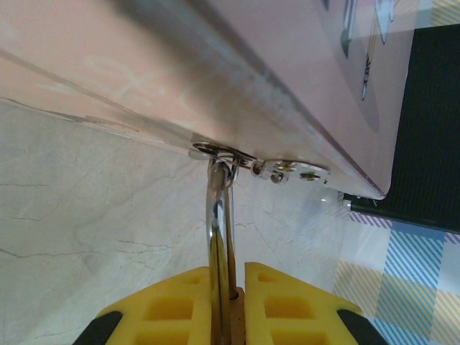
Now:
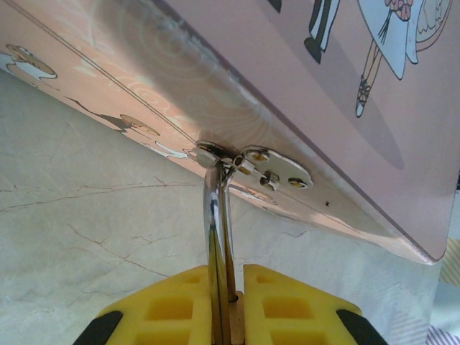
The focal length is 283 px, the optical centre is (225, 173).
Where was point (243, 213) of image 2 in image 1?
[153, 180]
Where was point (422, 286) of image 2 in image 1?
hidden
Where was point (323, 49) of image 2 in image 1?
moved
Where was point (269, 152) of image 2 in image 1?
moved
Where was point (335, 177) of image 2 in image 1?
moved
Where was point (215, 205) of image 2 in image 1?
moved
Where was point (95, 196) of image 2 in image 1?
out of view
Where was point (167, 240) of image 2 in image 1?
[22, 190]
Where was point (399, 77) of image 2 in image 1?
moved
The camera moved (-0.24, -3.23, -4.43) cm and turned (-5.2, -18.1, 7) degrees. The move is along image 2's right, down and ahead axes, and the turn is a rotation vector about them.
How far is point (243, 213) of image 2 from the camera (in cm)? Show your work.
In image 1: (153, 180)
Lens distortion: small
Corrected for the turn = (153, 180) rotated by (5.2, 18.1, -7) degrees = (244, 157)
Disparity in y = 157 − 213 = -56 px
Pixels from centre = 157 − 173 = -16 px
Depth = (focal length × move down − pixels from centre × move ahead) / disparity = (283 × (-3.23) − (-16) × (-4.43)) / (-56) = (-914.09 − 70.88) / (-56) = -984.97 / (-56) = 17.6 cm
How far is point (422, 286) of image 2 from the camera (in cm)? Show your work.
In image 1: hidden, so can't triangulate
Depth by eye ≈ 44.6 cm
